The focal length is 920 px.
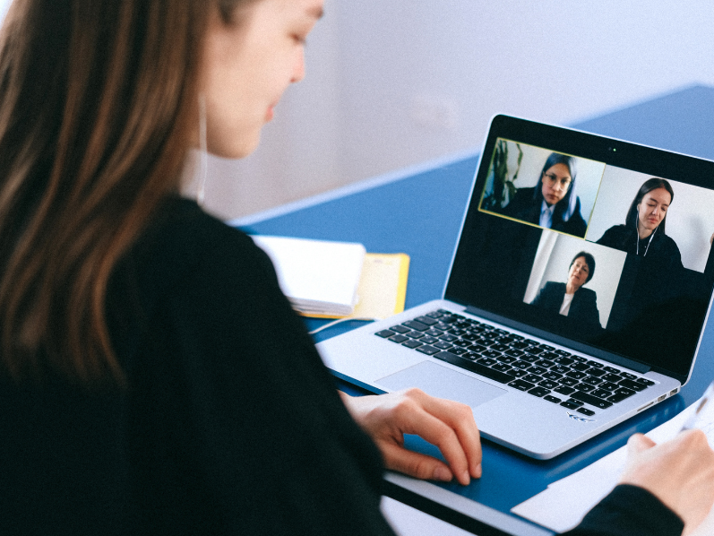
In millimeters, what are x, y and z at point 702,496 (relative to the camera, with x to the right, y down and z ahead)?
(289, 191, 768)

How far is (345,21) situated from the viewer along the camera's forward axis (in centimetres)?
366

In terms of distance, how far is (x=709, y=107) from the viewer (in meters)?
2.05

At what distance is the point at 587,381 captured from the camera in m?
0.97

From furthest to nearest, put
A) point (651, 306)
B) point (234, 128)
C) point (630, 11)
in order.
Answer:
point (630, 11)
point (651, 306)
point (234, 128)

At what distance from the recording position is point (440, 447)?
2.71 ft

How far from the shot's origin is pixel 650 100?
2119mm

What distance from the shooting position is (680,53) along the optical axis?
2946 millimetres

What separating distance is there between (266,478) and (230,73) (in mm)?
282

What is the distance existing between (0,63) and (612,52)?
9.01ft

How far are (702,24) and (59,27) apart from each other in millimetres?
2675

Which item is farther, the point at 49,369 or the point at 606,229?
the point at 606,229

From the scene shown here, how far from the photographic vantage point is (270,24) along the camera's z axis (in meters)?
0.65

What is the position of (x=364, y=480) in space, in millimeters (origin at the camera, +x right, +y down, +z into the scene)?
(5, 147, 635)

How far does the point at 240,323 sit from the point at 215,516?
13cm

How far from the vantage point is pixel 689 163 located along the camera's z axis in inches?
39.0

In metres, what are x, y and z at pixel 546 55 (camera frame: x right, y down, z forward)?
(0.66, -0.75, 3.23)

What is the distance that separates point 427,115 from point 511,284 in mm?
2579

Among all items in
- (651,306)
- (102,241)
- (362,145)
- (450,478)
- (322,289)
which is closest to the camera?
(102,241)

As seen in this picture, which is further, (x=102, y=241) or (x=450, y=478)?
(x=450, y=478)

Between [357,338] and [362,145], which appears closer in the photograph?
[357,338]

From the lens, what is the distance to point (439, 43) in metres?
3.47

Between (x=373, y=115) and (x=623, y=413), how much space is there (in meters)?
2.96
